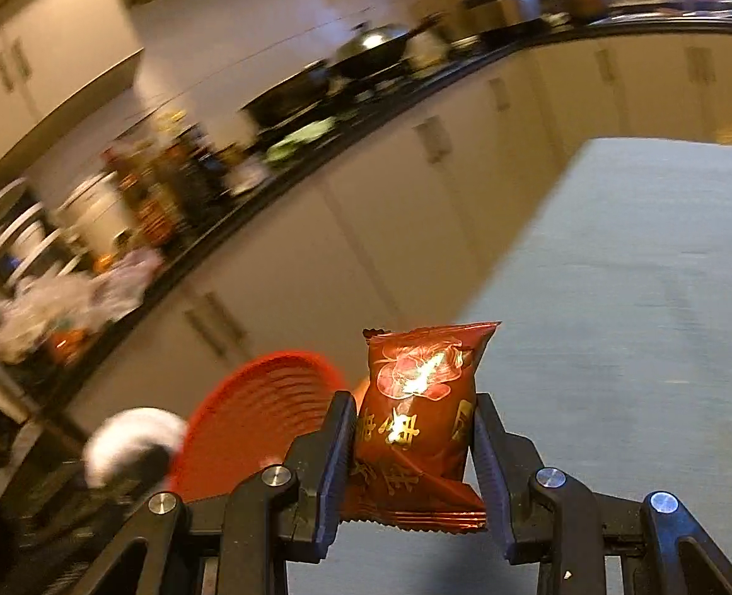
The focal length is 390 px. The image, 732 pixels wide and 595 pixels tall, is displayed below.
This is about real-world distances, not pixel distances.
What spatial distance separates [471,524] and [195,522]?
71 mm

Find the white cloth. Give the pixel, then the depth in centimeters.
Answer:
(129, 441), 15.6 centimeters

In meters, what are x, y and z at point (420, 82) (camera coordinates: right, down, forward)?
(0.151, -0.650, 1.034)

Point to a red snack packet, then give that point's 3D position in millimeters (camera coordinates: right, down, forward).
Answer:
[419, 416], at (14, 32, 101)

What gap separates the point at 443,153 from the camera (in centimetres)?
108.9

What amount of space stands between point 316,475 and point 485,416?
0.160 feet

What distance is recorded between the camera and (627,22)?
0.915 metres

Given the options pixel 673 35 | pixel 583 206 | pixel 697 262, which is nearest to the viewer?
pixel 697 262

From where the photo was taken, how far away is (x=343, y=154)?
88.6cm

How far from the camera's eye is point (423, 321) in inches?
46.45

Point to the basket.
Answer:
(265, 416)

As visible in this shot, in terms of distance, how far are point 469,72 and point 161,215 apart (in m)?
1.022

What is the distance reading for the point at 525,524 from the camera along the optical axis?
0.197 feet

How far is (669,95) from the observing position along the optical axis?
3.089 feet

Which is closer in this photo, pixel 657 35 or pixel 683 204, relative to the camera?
pixel 683 204

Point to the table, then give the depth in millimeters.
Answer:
(700,371), 164 millimeters

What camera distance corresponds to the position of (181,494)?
0.982 feet

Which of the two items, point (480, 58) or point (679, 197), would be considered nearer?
point (679, 197)

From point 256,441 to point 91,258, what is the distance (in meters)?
0.824

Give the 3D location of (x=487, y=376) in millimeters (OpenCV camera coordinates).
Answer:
(81, 53, 248)

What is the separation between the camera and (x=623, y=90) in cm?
107.9
